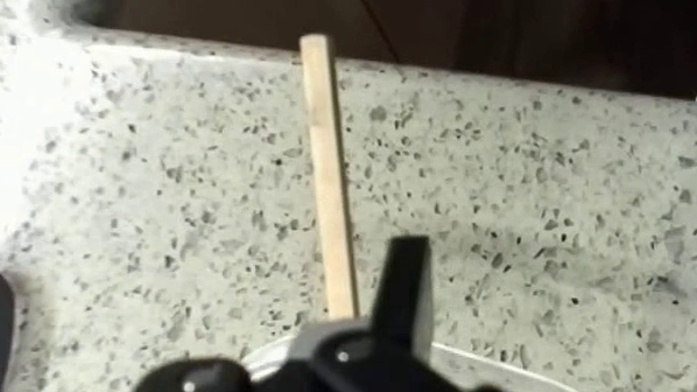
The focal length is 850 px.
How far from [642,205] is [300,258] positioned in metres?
0.11

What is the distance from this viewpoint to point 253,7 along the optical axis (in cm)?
52.6

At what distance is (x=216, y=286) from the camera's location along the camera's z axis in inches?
11.56

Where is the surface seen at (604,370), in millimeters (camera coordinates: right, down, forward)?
(78, 53, 252)

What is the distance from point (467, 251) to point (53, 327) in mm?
140

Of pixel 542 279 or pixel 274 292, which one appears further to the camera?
pixel 274 292

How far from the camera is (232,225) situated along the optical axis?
29.8 centimetres

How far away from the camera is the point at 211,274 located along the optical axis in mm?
295

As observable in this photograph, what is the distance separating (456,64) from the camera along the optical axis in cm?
122.6

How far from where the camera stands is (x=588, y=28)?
118.5 cm

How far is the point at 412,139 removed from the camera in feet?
0.94

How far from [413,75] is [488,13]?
97.4 centimetres

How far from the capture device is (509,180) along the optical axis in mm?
275

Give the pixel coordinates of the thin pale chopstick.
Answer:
[329, 174]

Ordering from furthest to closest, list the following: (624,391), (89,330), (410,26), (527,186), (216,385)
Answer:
1. (410,26)
2. (89,330)
3. (527,186)
4. (624,391)
5. (216,385)

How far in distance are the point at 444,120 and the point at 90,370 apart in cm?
14.1

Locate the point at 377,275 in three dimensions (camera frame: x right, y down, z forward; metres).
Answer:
(0.010, 0.026, 0.279)

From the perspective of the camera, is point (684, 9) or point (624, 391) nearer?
point (624, 391)
